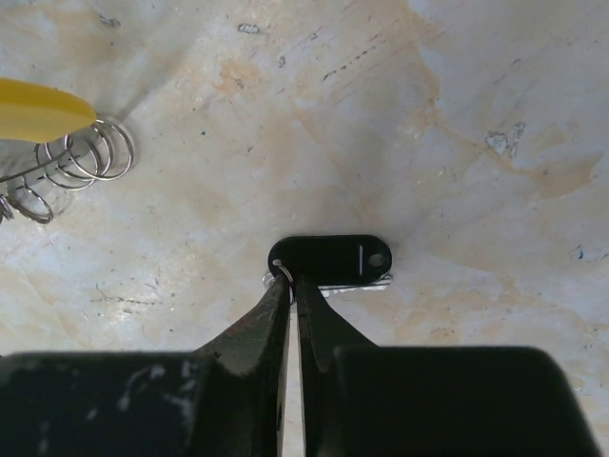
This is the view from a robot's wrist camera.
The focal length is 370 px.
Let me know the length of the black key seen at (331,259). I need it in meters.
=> 0.049 meters
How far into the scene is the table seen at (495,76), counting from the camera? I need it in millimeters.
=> 110 millimeters
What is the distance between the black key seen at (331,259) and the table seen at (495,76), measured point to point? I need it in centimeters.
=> 8.2 centimeters
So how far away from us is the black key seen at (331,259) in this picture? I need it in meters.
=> 0.147 meters
